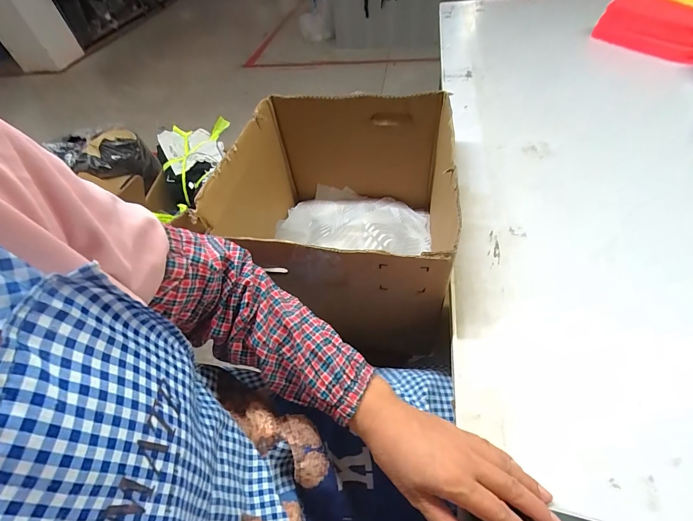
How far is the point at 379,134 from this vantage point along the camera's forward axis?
2.344 feet

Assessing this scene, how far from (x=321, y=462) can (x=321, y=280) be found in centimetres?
21.6

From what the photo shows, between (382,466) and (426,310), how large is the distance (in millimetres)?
215

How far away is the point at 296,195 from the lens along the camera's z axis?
89.3 centimetres

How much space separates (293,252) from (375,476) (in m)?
0.268

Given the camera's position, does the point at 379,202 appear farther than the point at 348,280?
Yes

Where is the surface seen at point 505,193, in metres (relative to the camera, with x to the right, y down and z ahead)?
(0.259, -0.109, 0.544)

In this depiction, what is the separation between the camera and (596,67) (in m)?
0.759

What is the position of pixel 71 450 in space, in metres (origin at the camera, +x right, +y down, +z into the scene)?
(-0.116, 0.080, 0.141)

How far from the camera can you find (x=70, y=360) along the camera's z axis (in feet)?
0.501

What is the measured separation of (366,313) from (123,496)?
38.2 centimetres

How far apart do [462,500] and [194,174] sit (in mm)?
1521

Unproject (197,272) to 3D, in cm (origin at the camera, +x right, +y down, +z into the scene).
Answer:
(-12.8, 1.0, 28.8)

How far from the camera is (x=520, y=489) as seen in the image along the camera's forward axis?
0.898 feet

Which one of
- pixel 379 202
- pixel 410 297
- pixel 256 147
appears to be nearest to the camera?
pixel 410 297

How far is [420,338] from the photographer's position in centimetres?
53.3

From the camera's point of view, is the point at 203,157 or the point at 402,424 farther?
the point at 203,157

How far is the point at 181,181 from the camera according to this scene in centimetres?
148.7

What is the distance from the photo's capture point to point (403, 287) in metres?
0.423

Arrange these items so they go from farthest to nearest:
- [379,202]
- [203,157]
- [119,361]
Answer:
[203,157] → [379,202] → [119,361]

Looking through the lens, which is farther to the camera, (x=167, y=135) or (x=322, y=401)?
(x=167, y=135)

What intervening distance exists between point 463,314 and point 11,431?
40.5 centimetres

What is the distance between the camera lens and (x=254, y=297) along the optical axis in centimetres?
33.3
